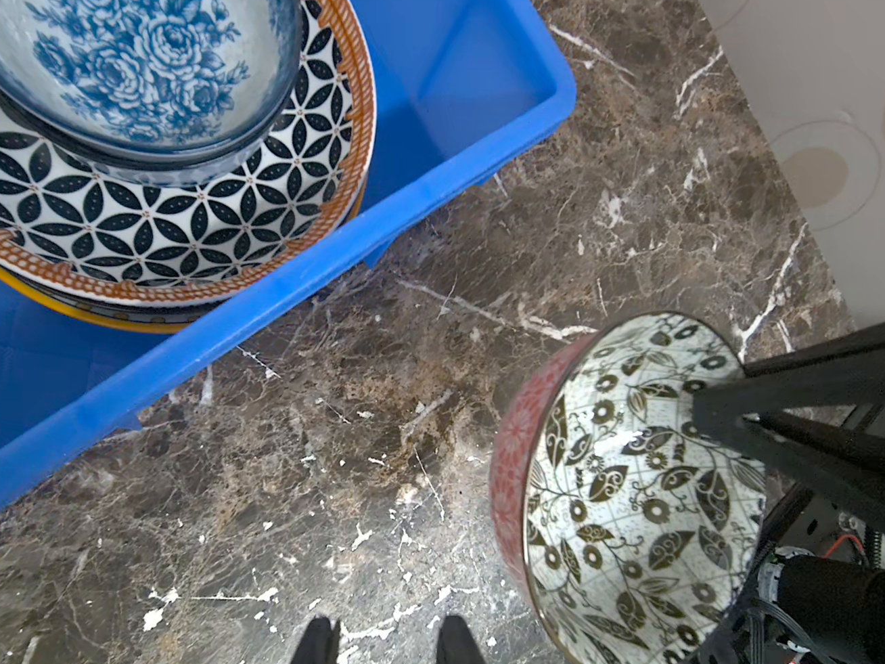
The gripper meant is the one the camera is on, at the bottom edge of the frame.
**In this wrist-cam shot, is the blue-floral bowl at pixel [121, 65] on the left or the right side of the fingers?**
left

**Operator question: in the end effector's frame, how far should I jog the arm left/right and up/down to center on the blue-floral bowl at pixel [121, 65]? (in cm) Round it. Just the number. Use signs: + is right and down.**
-11, -12

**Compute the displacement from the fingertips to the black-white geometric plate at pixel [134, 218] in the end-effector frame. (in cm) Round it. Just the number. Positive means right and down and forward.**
-12, -6, +17

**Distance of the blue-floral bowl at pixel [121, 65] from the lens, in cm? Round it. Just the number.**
20

